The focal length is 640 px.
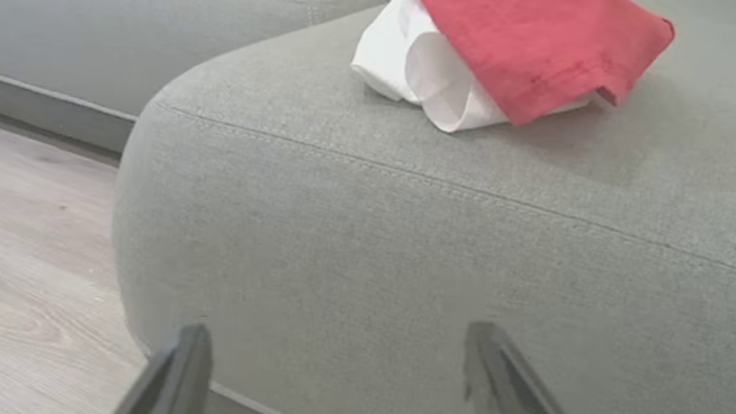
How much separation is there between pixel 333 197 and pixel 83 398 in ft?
1.373

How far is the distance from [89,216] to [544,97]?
2.712 ft

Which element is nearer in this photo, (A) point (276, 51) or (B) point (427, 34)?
(B) point (427, 34)

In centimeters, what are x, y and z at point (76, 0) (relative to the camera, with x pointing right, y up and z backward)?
(-46.7, 32.9, -104.3)

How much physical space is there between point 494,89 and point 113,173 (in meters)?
0.917

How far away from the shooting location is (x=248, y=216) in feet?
1.515

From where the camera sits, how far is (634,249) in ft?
1.216

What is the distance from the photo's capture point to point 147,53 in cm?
101.4

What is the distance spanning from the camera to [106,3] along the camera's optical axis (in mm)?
1018

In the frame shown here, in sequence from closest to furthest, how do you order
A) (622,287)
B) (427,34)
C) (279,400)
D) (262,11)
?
(622,287), (427,34), (279,400), (262,11)

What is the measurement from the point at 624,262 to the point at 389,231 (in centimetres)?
14.4

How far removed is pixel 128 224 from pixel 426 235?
265 mm

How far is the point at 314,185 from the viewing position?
44.2 cm

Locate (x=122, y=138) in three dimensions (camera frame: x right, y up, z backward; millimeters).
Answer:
(-421, 117, -1102)

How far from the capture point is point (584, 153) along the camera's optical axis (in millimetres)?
407

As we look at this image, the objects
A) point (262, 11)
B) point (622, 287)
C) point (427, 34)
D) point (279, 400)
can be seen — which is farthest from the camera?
point (262, 11)

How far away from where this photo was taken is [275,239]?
45.6 centimetres

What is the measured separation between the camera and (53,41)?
109.6cm

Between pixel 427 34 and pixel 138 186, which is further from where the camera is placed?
pixel 138 186

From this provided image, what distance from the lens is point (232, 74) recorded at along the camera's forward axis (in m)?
0.521

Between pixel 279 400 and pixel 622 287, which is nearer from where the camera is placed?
pixel 622 287

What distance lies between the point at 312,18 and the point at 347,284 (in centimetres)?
55.5

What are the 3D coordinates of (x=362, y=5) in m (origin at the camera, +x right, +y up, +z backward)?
(-0.010, 0.284, -0.940)
